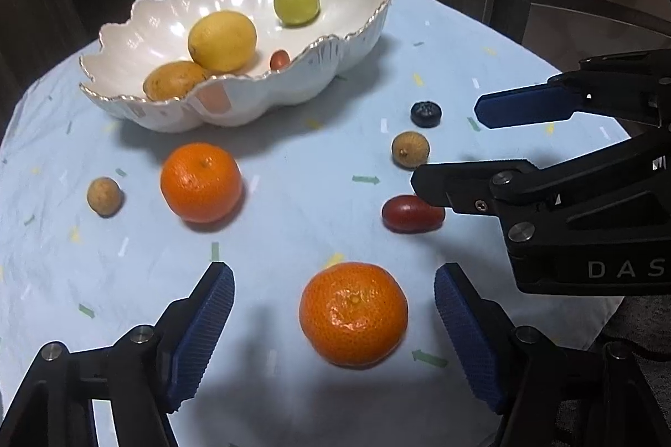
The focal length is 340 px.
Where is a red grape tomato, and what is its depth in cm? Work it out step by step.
Location: (412, 213)
Opposite edges: (381, 214), (445, 214)
Size in pixels = 445 − 381 = 64 px
True size ≈ 3.4 cm
Depth = focal length × true size ÷ size in pixels = 340 × 3.4 ÷ 64 = 18.1 cm
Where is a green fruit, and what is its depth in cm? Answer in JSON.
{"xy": [297, 3], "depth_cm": 30.7}
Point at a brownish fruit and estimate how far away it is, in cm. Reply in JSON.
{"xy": [174, 81], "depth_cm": 22.3}
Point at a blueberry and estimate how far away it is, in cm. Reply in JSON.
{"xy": [426, 114], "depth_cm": 22.3}
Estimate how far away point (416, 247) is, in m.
0.171
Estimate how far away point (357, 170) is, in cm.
20.8
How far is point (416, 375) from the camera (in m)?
0.129
